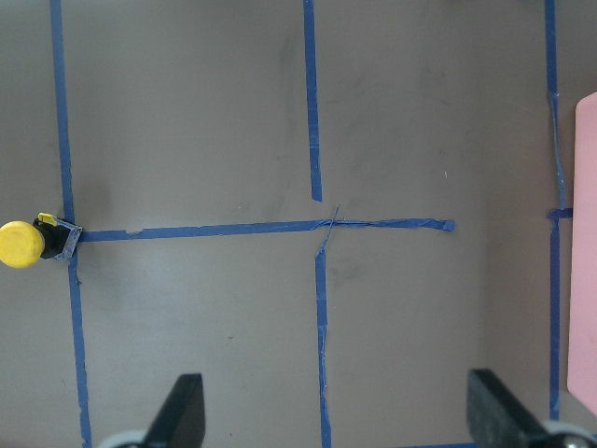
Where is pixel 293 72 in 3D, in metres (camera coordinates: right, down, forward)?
(-0.006, -0.146, 0.414)

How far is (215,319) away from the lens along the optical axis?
429 millimetres

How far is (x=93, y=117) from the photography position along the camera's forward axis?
0.413 m

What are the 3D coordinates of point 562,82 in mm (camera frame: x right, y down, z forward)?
(254, -139, 419)

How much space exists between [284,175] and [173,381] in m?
0.232

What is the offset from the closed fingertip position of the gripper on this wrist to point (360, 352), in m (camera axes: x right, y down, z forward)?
(0.048, 0.069, 0.273)

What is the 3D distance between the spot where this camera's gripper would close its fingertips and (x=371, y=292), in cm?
27.6

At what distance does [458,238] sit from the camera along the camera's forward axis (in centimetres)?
42.7

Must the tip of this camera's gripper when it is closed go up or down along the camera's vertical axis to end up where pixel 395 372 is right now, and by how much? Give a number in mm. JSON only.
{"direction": "down", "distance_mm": 90}

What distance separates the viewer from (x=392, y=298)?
1.412 feet

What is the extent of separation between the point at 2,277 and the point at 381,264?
373 millimetres

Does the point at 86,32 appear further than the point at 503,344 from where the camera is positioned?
No

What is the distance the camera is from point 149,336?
0.429 m

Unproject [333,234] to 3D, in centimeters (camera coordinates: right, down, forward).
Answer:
(3.3, 0.9, 42.5)

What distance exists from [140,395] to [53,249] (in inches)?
6.59

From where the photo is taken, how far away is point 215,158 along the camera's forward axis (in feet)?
1.371

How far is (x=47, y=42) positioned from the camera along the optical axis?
0.408m

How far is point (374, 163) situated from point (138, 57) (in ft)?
0.809

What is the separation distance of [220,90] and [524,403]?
43.7 cm

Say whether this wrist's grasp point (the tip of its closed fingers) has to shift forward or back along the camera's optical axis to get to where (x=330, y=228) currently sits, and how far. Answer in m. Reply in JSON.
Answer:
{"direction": "forward", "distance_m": 0.264}

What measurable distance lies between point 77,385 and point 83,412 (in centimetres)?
2.7

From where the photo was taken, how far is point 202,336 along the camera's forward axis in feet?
1.409

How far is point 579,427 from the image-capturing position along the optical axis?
444 mm
